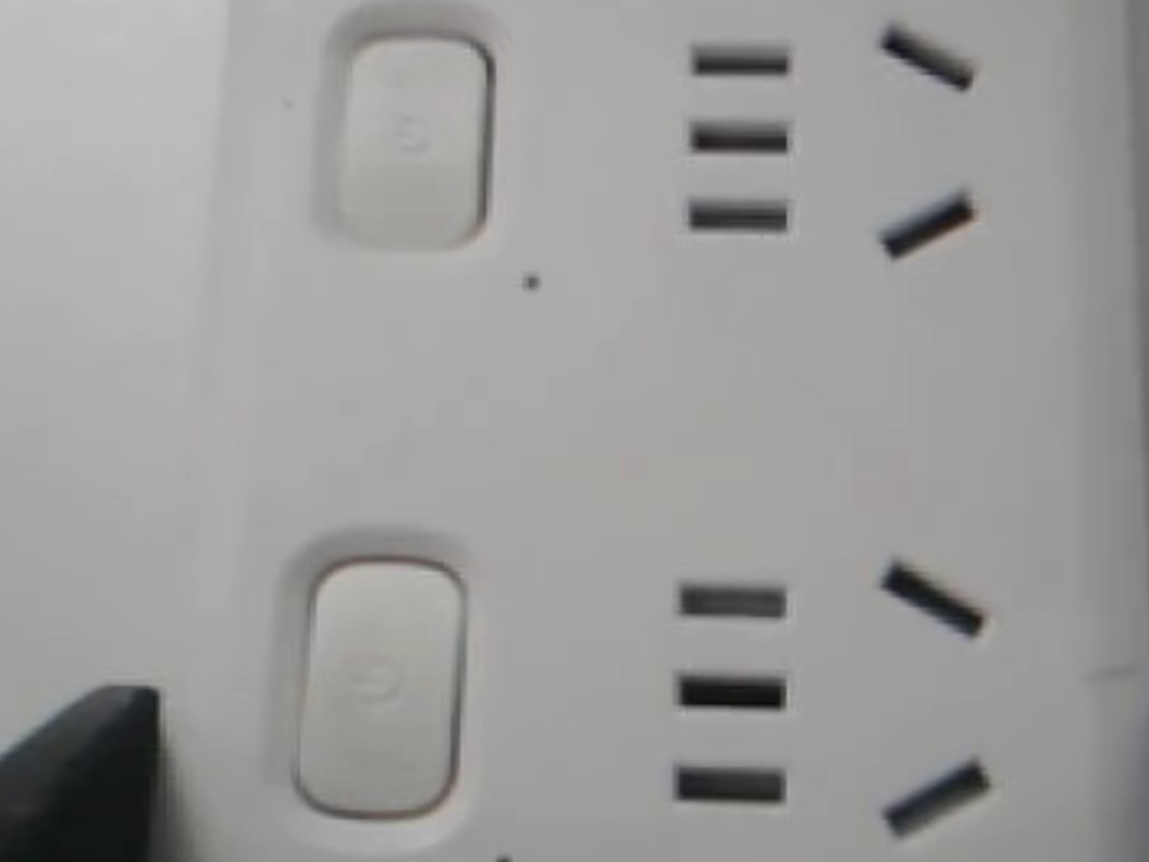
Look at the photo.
> For a 0.022 m opening, is the end switch narrow enough?
yes
> Need to know how long the end switch is before moving on.
approximately 0.016 m
